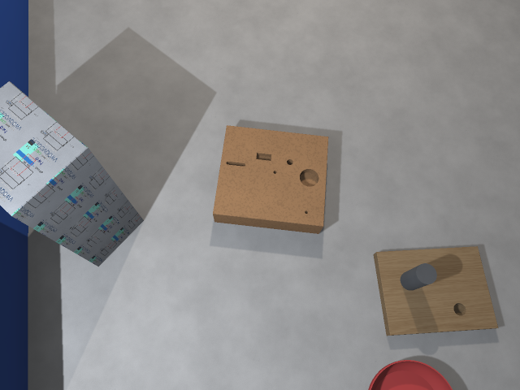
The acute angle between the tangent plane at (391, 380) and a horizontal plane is 0°.
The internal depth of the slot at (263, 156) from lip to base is 0.3 in.
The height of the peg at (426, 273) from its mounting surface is 2.3 in.
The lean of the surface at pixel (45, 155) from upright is 90°.
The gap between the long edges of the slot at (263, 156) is 0.4 in.
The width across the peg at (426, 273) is 1.1 in.
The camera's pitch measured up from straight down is 21°.
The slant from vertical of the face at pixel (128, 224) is 0°.
